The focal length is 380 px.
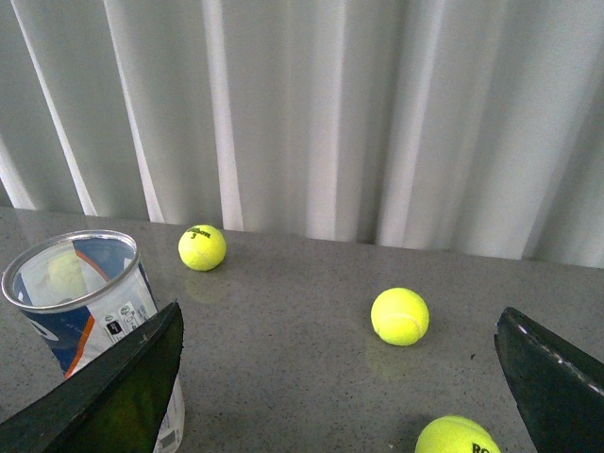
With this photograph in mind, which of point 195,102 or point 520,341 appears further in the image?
point 195,102

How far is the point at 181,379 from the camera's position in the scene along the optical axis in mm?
410

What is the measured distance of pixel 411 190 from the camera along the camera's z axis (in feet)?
1.956

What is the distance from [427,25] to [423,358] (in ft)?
1.361

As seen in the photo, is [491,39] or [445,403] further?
[491,39]

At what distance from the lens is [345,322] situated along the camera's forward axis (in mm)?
495

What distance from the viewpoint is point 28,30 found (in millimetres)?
523

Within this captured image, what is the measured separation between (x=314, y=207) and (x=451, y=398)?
36.7 centimetres

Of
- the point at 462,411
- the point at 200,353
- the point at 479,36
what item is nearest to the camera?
the point at 462,411

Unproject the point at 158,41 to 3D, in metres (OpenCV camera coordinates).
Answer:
(-0.210, -0.275, 0.542)

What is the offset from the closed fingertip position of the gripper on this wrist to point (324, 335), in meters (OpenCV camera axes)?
(0.020, 0.109, 0.373)

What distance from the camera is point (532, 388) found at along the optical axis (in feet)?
0.281

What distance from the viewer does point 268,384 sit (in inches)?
16.08

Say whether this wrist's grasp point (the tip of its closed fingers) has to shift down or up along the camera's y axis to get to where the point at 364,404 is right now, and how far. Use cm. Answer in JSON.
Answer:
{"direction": "down", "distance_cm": 15.9}

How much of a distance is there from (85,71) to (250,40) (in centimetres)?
27.5

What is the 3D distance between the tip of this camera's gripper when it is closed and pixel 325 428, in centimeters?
31.6

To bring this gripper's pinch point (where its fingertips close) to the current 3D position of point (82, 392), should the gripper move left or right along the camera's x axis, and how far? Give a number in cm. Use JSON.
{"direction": "left", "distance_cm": 4.7}

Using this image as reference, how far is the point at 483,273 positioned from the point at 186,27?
0.587 metres

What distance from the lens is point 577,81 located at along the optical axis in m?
0.493

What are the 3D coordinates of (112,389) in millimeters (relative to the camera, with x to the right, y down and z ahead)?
(-35, 30, 69)

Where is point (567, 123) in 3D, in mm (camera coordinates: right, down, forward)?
(372, -152, 522)

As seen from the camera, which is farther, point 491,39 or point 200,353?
point 491,39

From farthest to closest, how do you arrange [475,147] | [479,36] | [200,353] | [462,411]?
[475,147], [479,36], [200,353], [462,411]

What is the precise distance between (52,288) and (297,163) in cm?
45.3

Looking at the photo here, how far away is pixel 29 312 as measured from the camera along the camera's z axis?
0.677ft

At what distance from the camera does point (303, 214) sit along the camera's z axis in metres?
0.687

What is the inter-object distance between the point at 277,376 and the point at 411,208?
0.347 metres
